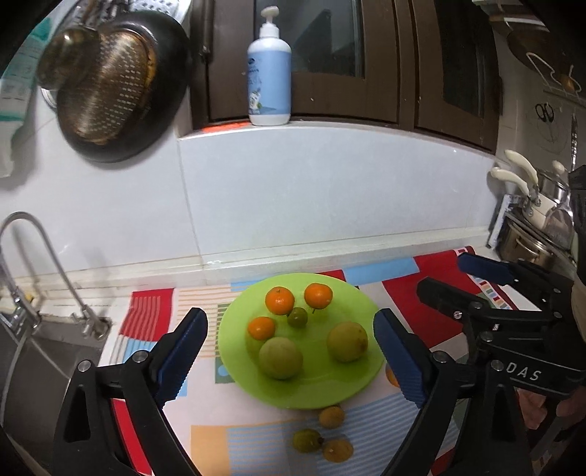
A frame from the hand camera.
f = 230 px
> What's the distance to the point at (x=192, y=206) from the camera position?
Around 0.304 metres
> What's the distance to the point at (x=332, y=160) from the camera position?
Around 0.306 metres
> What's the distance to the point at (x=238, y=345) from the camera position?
Around 0.258 metres
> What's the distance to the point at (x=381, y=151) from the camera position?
Around 0.308 metres
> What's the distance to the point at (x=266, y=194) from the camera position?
Around 0.317 metres
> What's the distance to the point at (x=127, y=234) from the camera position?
Around 0.302 metres
